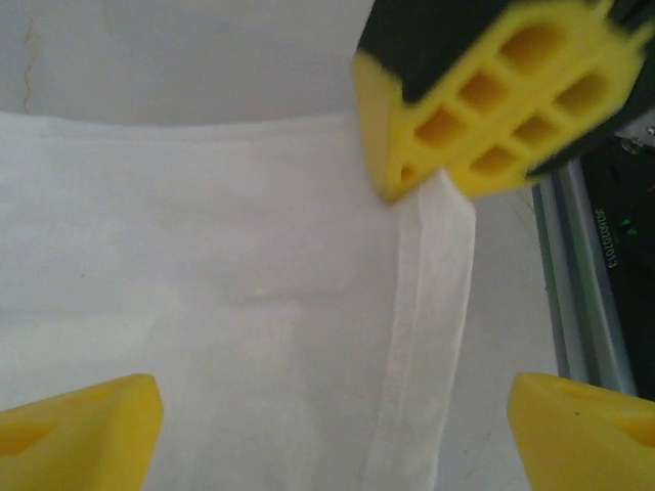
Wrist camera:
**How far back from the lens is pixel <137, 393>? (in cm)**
8.5 centimeters

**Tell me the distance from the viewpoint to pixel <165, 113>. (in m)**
0.228 meters

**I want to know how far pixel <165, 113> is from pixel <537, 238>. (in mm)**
226 millimeters

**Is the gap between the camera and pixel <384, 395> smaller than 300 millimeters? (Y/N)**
Y

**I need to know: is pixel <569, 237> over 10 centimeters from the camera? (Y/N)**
Y

